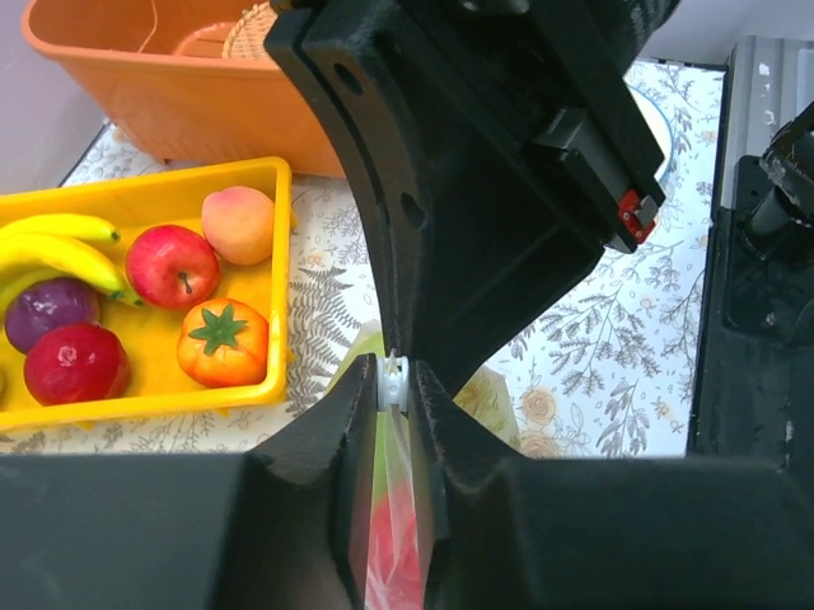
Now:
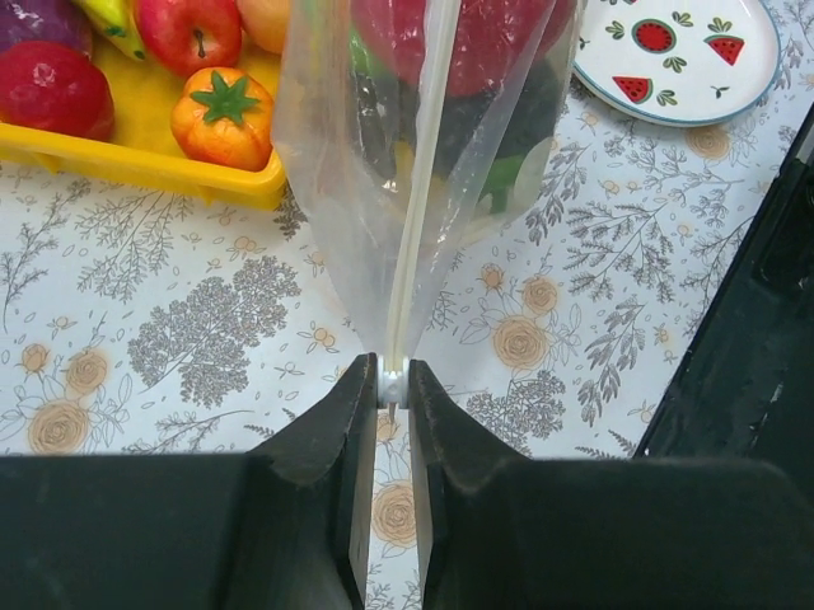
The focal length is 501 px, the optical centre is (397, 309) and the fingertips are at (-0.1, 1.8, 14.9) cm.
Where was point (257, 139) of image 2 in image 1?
[253, 352]
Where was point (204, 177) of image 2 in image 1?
[216, 401]
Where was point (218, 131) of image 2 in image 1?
[218, 357]
